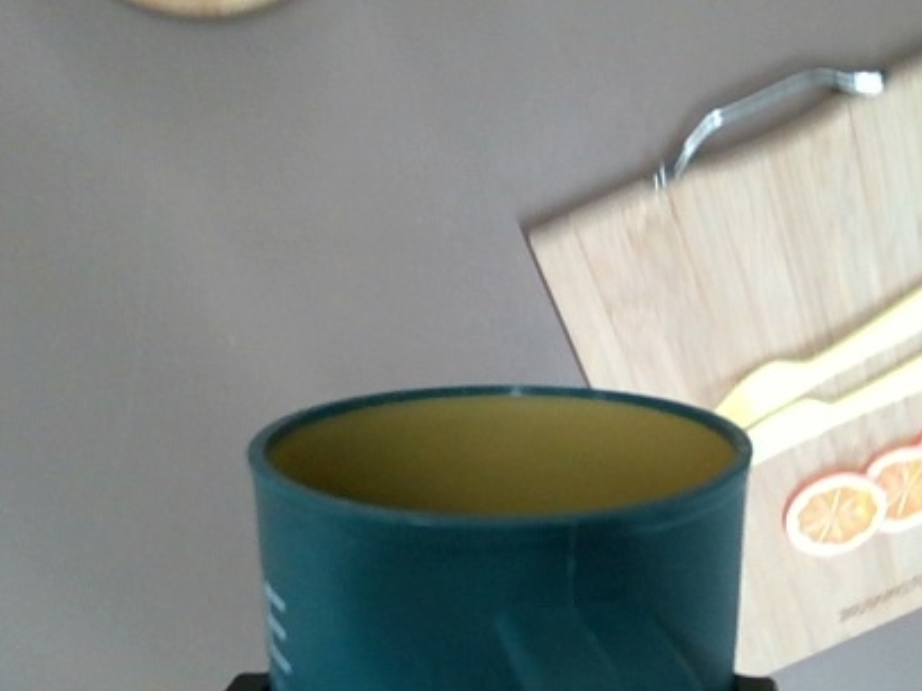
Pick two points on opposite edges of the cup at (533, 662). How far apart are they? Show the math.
True size ≈ 6.5 cm
Edges: (272, 662), (733, 662)
Size in pixels = 733 - 272 = 461 px
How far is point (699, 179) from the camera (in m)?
0.394
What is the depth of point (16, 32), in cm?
32.9
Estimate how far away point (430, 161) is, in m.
0.382
